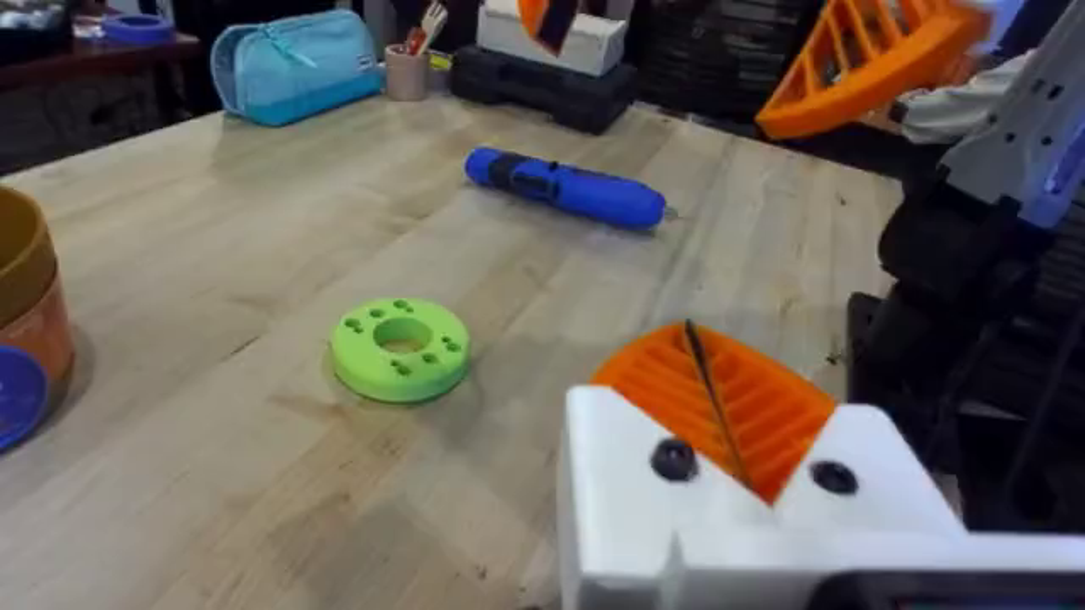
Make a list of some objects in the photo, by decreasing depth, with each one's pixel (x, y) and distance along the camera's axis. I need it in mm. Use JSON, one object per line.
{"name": "blue tape roll", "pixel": [143, 29], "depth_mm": 1377}
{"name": "white box", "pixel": [594, 44], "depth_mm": 815}
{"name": "black plastic case", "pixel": [575, 100], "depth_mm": 813}
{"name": "beige pen cup", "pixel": [407, 75], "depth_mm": 806}
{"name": "light blue pencil case", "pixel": [283, 72], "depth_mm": 682}
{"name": "blue electric screwdriver", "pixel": [619, 202], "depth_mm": 588}
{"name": "green plastic ring", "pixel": [399, 349], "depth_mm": 413}

